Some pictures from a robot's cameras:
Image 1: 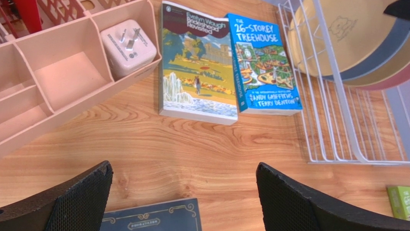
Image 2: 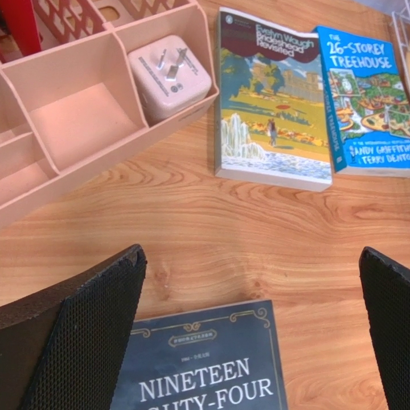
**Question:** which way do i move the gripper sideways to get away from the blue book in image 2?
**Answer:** Left.

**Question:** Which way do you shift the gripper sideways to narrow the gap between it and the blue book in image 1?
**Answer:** Right.

